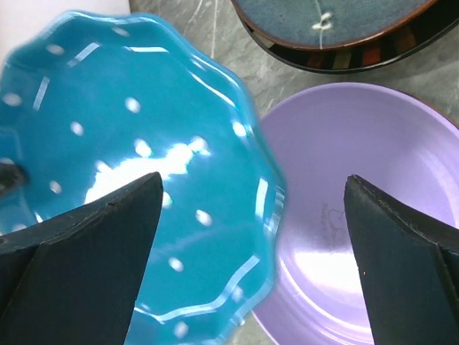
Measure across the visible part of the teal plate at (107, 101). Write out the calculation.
True size ≈ 19.1 cm
Edge pixels: (12, 53), (267, 292)
Size in pixels = √((267 − 12)² + (292 − 53)²) = 349 px
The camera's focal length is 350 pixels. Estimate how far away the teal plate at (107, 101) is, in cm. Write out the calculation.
Depth = focal length × true size ÷ size in pixels = 350 × 19.1 ÷ 349 = 19.2 cm
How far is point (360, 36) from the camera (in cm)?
21.1
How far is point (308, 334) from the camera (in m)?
0.257
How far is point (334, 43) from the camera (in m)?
0.222
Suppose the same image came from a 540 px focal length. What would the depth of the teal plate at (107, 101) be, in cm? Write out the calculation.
Depth = focal length × true size ÷ size in pixels = 540 × 19.1 ÷ 349 = 29.6 cm
